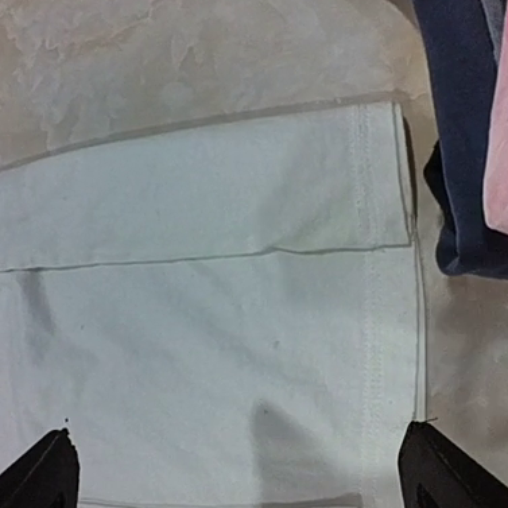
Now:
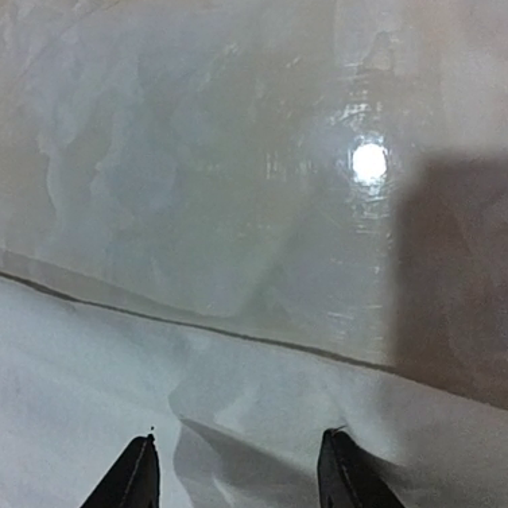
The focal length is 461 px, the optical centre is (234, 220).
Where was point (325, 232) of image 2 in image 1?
[172, 129]
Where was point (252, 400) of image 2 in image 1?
[149, 216]
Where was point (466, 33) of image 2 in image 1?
[224, 37]
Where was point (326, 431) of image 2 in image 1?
on the gripper
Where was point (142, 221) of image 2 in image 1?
[95, 147]
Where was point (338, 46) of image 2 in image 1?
[173, 56]
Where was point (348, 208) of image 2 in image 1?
[180, 117]
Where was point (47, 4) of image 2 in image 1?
[42, 60]
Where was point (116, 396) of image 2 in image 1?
[83, 241]
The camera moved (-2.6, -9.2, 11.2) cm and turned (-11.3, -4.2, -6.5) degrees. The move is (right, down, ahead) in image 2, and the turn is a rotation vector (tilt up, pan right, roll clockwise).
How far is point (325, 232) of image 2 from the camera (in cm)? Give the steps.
Match in image 1: (172, 129)
Lens distortion: small
Corrected for the turn = (172, 129) rotated by (11.3, 4.2, 6.5) degrees = (220, 25)
Disparity in y = 25 - 232 = -207 px
Pixels from centre = 25 - 220 = -195 px
Depth = (focal length * move down - pixels from centre * move ahead) / disparity = (461 * (-9.2) - (-195) * 11.2) / (-207) = (-4241.2 - (-2184)) / (-207) = -2057.2 / (-207) = 9.9 cm
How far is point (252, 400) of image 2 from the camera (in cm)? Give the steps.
Match in image 1: (149, 216)
Lens distortion: too large to triangulate
Depth ≈ 10.4 cm
